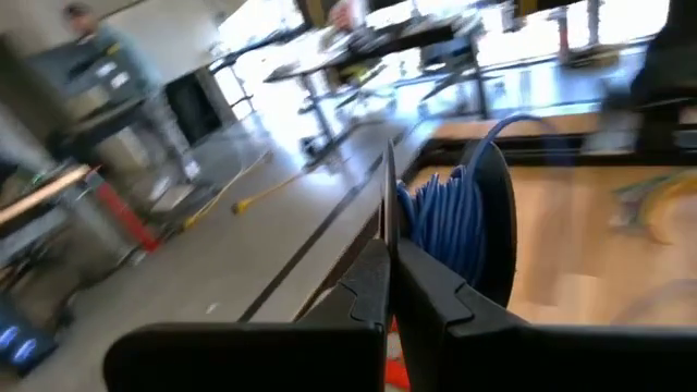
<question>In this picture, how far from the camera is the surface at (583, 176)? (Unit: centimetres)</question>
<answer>about 54.7 cm</answer>
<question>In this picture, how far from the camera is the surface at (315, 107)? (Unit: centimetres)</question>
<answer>about 316.2 cm</answer>
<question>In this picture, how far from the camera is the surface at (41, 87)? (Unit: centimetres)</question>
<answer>about 268.4 cm</answer>
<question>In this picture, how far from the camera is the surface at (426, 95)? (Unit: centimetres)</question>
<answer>about 342.2 cm</answer>
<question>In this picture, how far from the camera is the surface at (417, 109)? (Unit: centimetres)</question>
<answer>about 346.0 cm</answer>
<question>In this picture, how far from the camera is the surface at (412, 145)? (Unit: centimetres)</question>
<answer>about 286.5 cm</answer>
